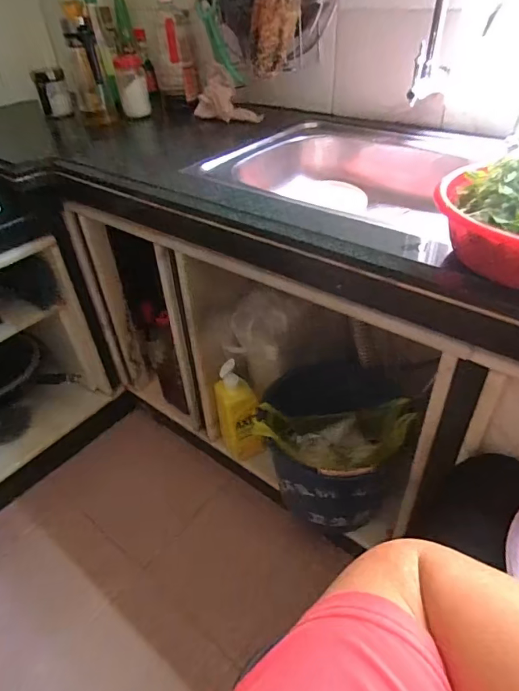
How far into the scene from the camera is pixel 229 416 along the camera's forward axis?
1066 millimetres

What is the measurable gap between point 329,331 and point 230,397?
0.275 metres

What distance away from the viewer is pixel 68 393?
54.09 inches

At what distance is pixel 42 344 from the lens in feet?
4.387

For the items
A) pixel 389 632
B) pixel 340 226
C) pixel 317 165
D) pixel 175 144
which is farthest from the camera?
pixel 175 144

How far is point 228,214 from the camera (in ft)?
2.162

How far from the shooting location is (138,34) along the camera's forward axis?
1.177 meters

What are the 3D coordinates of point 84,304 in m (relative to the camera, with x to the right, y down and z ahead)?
(-0.451, -0.105, 1.166)

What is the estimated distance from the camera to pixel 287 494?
1.034m

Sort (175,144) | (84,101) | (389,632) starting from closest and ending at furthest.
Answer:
1. (389,632)
2. (84,101)
3. (175,144)

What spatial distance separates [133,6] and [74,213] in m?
0.592

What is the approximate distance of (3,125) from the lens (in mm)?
1276

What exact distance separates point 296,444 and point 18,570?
2.804ft

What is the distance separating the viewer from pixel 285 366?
1.047 meters

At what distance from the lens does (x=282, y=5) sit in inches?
31.37

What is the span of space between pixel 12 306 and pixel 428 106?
1016mm

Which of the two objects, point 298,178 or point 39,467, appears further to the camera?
point 39,467

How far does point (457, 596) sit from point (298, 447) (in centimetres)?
77.8

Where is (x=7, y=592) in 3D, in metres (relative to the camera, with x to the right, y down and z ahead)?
(-0.646, 0.635, 1.159)

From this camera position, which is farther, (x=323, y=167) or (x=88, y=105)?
(x=88, y=105)

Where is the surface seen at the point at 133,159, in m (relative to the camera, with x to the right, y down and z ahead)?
(-0.313, -0.461, 1.119)

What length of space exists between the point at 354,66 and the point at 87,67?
579 millimetres

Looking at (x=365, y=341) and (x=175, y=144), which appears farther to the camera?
(x=175, y=144)
